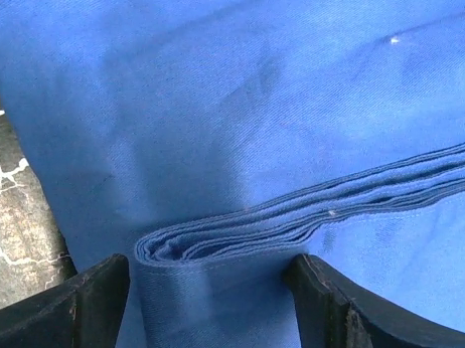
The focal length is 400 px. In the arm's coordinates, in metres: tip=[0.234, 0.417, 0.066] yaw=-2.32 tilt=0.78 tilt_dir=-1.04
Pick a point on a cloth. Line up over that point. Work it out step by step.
Cloth: pixel (217, 127)
Going straight down, the gripper lands at: (209, 261)
Offset right in the image ≈ 0.002 m
Offset up in the image ≈ 0.049 m
Image right, in the arm's axes = (cos(yaw), sin(yaw)) = (cos(-2.32), sin(-2.32)) = (-0.681, -0.732)
Image up, in the arm's axes = (-sin(yaw), cos(yaw)) = (0.732, -0.681)
Move = offset right · image right + offset up · image up = 0.002 · (-0.681, -0.732) + 0.049 · (0.732, -0.681) = (0.035, -0.035) m
New position = tip + move = (0.234, 0.417) + (0.035, -0.035) = (0.269, 0.382) m
Distance to move = √(0.035² + (-0.035)²) = 0.049 m
Lined up to begin with (within 0.02 m)? 0.049 ≥ 0.02, so no
